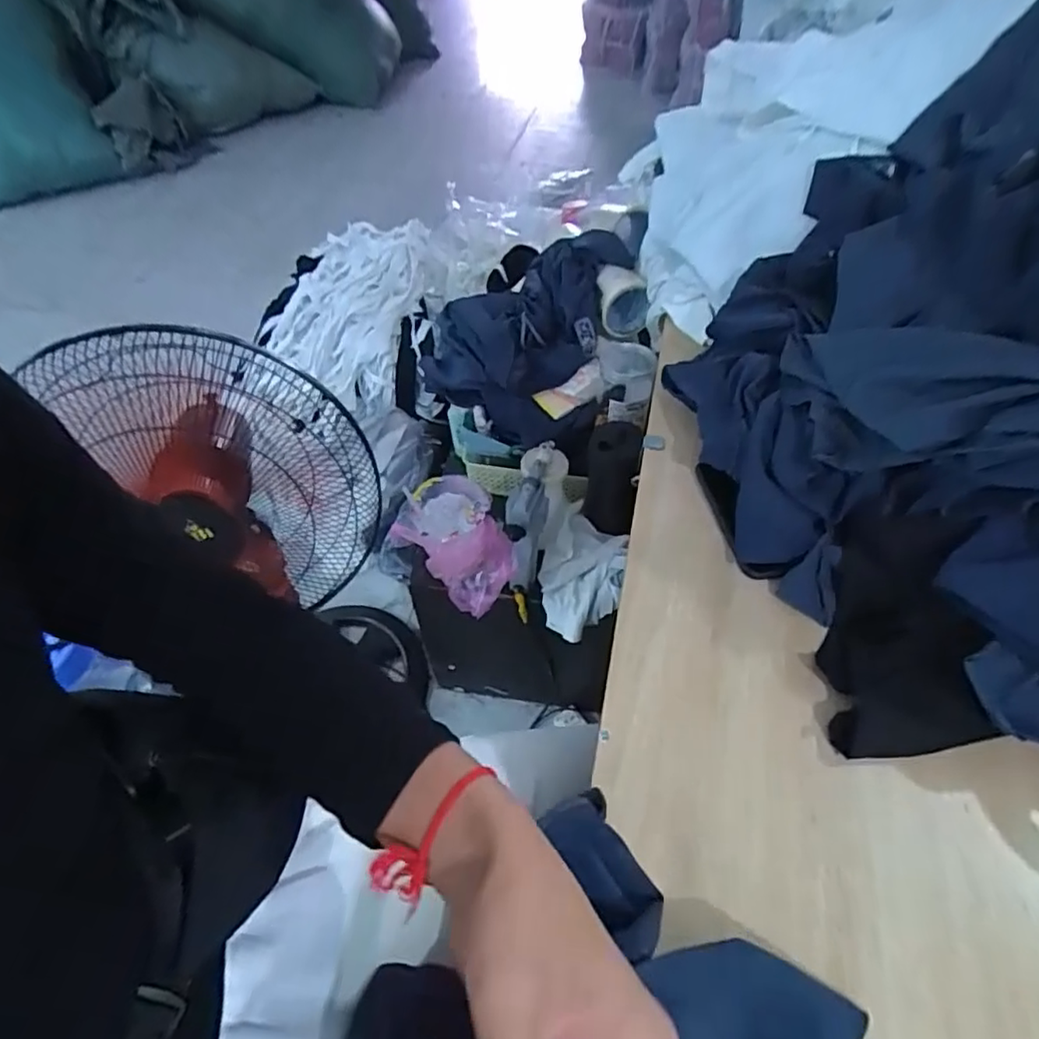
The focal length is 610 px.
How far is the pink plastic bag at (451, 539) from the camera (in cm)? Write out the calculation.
Edge pixels: (407, 494), (506, 585)
True size ≈ 20.8 cm
Apparent size = sqrt((506 - 407)^2 + (585 - 494)^2) = 134 px
Depth = focal length * true size / apparent size = 610 * 20.8 / 134 = 94.7 cm
